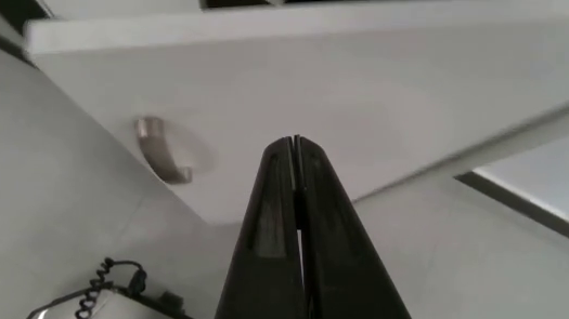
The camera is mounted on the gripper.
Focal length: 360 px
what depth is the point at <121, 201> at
948 millimetres

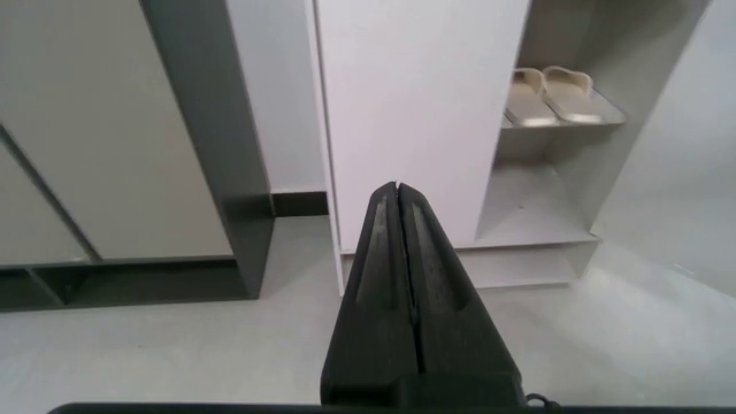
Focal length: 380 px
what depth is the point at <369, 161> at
615 millimetres

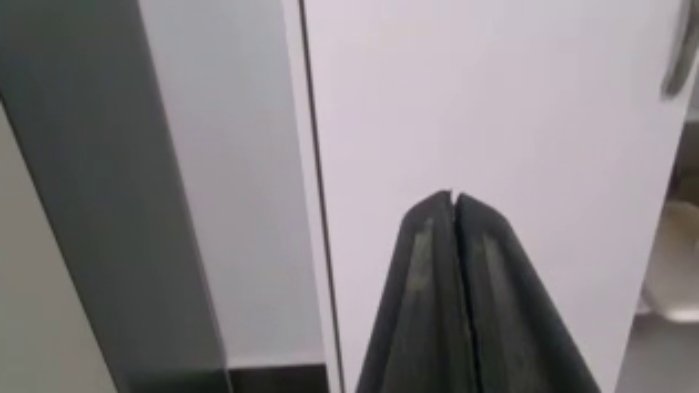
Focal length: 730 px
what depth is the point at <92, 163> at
632 millimetres

